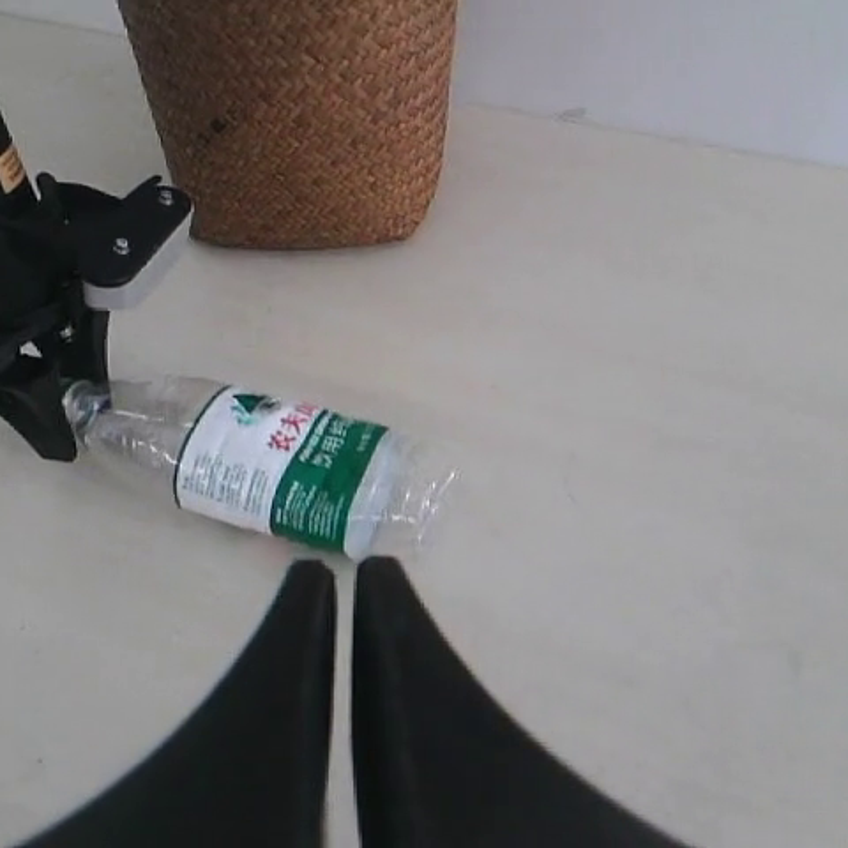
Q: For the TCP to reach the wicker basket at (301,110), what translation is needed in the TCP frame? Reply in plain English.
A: To touch the wicker basket, the robot must shift its gripper 2.3 centimeters to the left, 4.6 centimeters up and 43.2 centimeters forward.
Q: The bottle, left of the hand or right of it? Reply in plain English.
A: Relative to the gripper, the bottle is on the left.
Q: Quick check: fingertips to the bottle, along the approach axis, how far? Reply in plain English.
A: In the pointing direction, the distance still to close between the jaws and the bottle is 26.3 centimeters.
